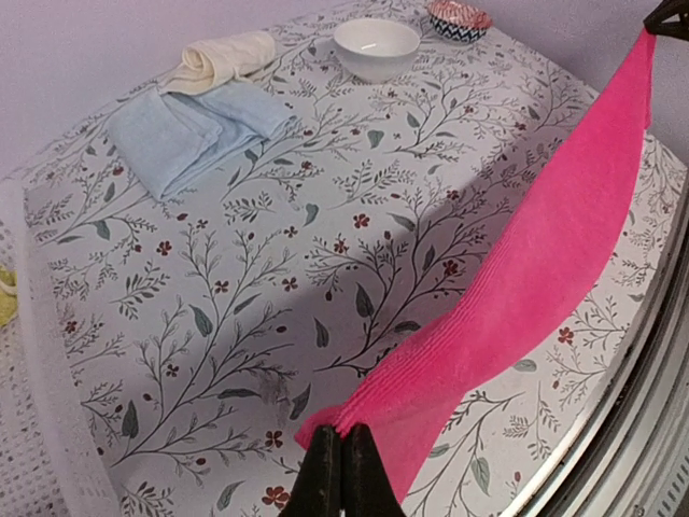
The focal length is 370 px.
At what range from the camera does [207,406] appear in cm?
26.3

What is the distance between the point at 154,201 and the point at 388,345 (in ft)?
0.94

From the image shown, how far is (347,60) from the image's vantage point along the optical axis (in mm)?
430

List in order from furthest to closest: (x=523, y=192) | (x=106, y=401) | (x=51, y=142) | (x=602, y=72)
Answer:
(x=602, y=72), (x=51, y=142), (x=523, y=192), (x=106, y=401)

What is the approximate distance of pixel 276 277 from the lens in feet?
1.06

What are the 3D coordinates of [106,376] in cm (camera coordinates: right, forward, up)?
(-21.0, 26.9, -11.0)

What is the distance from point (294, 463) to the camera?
243 mm

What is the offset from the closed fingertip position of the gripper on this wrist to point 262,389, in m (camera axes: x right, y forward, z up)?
(-0.063, 0.179, -0.056)

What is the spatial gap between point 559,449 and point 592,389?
6.7 centimetres

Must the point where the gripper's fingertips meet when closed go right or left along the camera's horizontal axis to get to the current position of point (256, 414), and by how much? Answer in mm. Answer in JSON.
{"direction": "left", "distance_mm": 66}

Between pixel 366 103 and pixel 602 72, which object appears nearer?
pixel 366 103

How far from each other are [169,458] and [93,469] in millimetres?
65

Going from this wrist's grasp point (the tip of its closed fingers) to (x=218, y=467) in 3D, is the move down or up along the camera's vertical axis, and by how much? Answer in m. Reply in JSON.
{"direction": "down", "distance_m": 0.113}

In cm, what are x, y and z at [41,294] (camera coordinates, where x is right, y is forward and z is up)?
(-28.0, 26.3, -3.8)

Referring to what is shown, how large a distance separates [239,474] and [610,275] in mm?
408

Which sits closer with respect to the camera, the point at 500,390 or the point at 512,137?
the point at 500,390

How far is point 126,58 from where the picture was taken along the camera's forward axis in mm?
437

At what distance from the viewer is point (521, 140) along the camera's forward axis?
0.42m

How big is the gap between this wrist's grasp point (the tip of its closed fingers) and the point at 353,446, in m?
0.01

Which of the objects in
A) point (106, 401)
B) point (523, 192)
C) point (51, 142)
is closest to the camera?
point (106, 401)

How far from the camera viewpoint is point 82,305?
30.2 cm

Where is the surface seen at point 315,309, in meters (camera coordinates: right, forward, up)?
(-0.021, 0.308, -0.047)

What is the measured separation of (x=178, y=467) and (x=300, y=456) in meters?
0.10

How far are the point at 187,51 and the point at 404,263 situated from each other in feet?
1.22

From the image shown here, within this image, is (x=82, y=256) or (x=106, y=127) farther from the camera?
(x=106, y=127)

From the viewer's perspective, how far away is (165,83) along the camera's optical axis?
448 mm

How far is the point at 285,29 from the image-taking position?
0.56m
